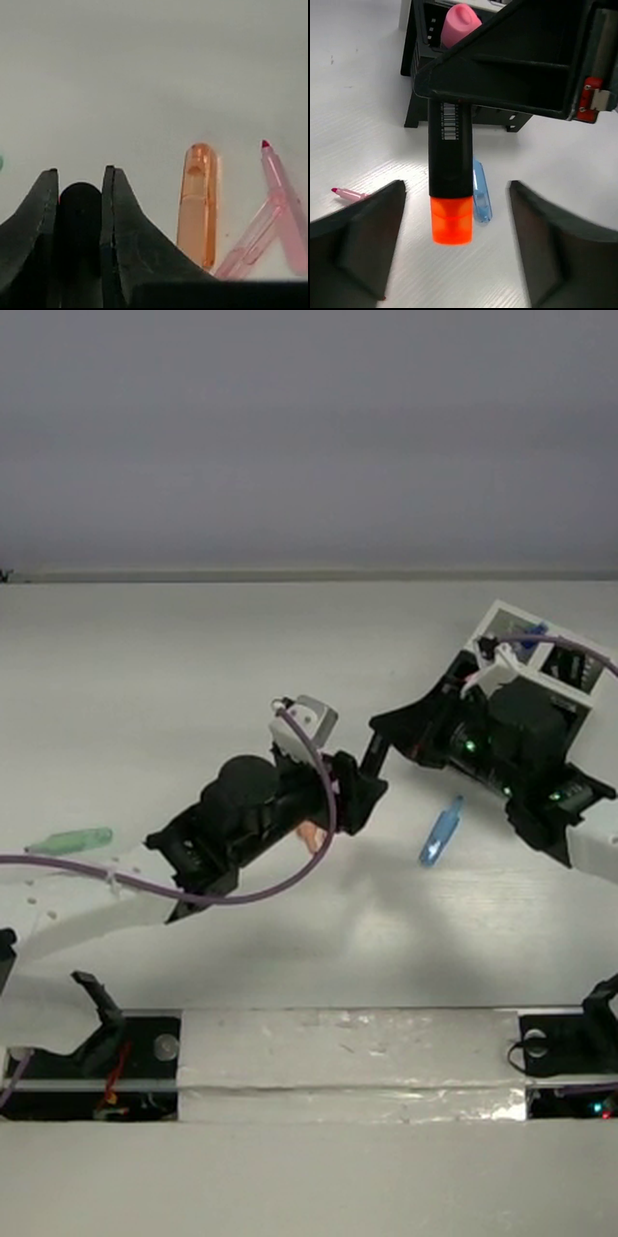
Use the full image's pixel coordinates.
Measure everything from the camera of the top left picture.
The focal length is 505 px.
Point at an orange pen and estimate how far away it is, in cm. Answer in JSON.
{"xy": [199, 203], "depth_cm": 33.8}
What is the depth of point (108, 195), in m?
0.122
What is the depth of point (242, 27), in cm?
35.9
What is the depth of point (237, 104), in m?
0.348
